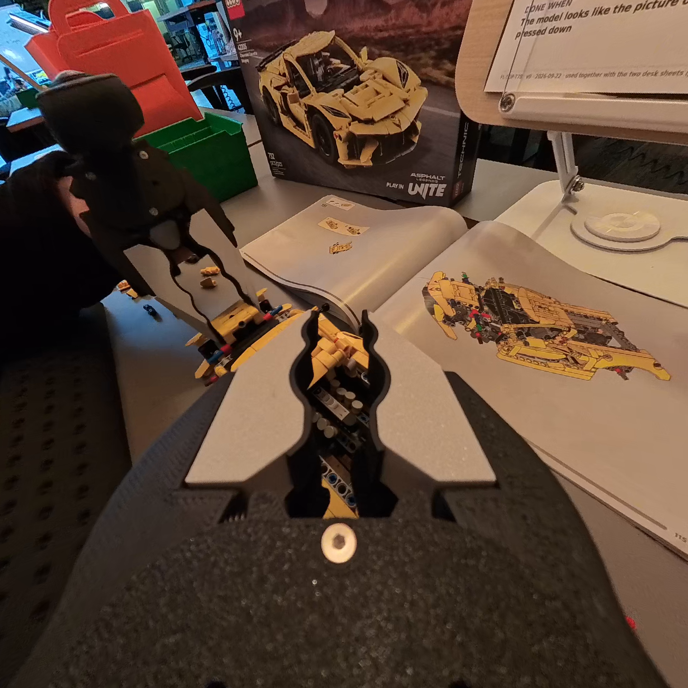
At what distance from the camera does the spot at pixel (186, 562) appear (mm)? Roughly 47 millimetres from the viewpoint.
What is the direct line distance between the spot at pixel (78, 547) and the spot at pixel (288, 275) (mm)? About 302 millimetres, straight-line.
Farther one, the spot at pixel (344, 397) or the spot at pixel (288, 275)? It would be the spot at pixel (288, 275).
Compare the spot at pixel (78, 547) with the spot at pixel (296, 181): which one is closer to the camera? The spot at pixel (78, 547) is closer.
Could you estimate how far the spot at pixel (676, 229) is from the camera (mm)? About 288 millimetres.
Camera distance of the spot at pixel (42, 1) (mm)? 4007 millimetres.
Say how far the spot at pixel (186, 562) is from the spot at pixel (42, 1). Measure in mm. Straight line: 7479 millimetres.
